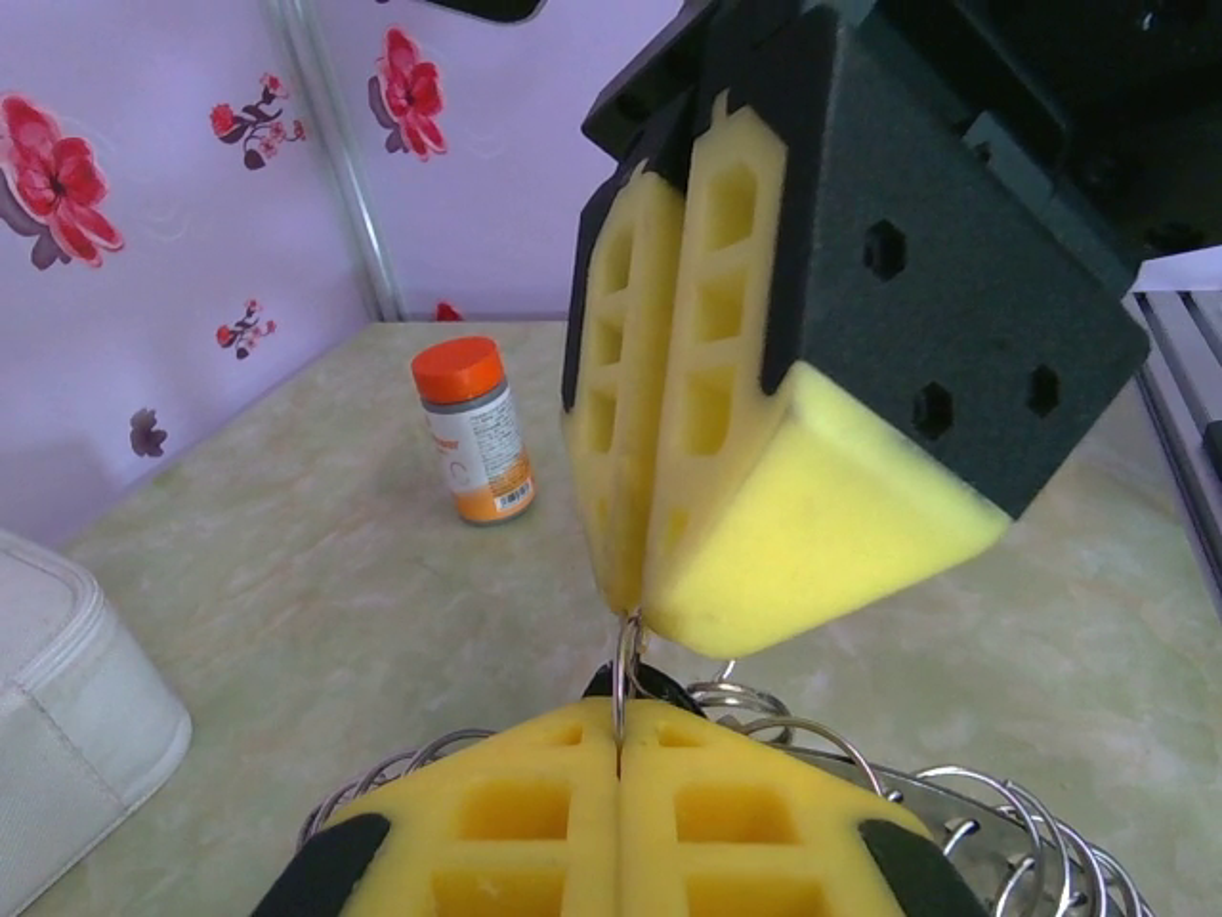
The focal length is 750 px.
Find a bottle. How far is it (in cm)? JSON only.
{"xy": [461, 373], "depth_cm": 42.3}
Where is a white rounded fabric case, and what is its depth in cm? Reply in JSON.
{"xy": [96, 730], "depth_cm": 31.2}
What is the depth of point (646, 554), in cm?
9.6
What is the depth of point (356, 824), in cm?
6.3
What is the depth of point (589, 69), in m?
0.67
